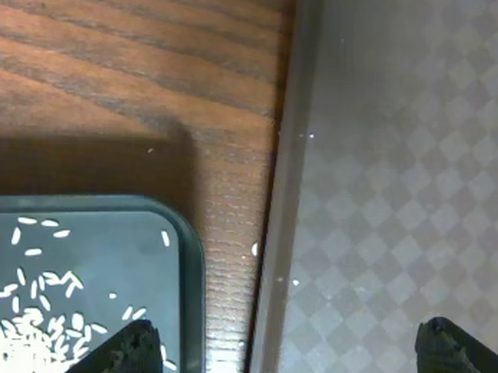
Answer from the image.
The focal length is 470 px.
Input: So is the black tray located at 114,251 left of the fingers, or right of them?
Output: left
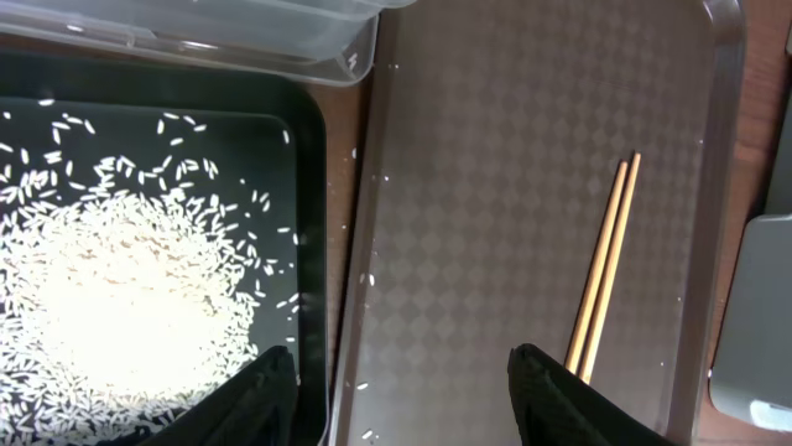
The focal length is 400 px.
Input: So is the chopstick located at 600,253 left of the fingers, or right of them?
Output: right
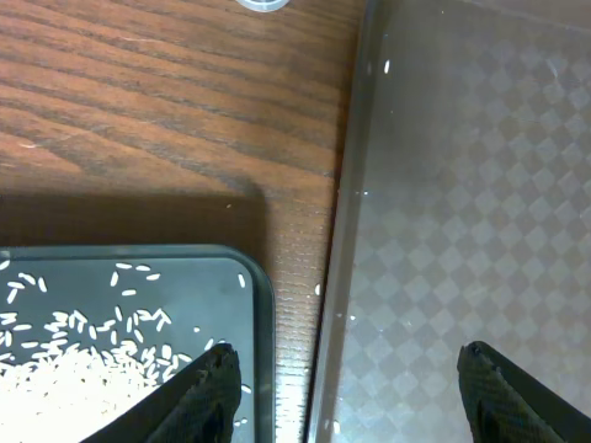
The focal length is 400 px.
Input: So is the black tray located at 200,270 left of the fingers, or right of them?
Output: left
